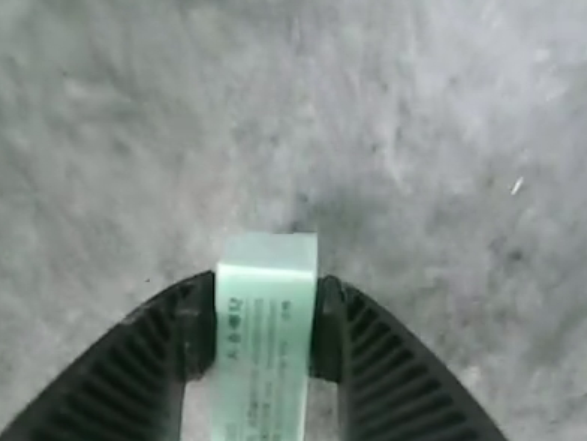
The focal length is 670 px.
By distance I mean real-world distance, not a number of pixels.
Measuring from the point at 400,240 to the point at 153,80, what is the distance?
68 millimetres

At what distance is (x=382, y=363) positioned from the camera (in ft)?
0.350

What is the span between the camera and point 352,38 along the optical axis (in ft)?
0.485

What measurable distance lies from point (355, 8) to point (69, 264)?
89mm

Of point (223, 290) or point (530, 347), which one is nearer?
point (223, 290)

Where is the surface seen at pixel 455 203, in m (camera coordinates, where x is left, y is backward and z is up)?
(-0.038, -0.155, 0.004)

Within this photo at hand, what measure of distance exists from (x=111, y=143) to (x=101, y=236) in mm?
22

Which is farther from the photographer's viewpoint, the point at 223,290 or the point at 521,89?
the point at 521,89

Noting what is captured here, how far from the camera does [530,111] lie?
0.150 metres

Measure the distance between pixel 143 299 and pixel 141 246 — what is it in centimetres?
1.3

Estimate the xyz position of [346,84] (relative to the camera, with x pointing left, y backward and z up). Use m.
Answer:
(-0.012, -0.150, 0.031)

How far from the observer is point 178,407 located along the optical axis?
10.8cm

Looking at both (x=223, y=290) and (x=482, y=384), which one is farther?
(x=482, y=384)

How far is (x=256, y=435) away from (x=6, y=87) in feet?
0.309

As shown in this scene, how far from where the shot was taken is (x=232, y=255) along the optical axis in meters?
0.123

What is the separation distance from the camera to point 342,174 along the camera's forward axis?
0.155 metres

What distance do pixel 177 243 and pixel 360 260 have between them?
0.142ft

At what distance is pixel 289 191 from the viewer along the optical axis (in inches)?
6.14

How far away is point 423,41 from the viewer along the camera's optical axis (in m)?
0.148

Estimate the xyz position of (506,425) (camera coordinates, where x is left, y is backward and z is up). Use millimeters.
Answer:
(-52, -166, -49)

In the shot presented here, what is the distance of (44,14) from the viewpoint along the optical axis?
5.88 inches
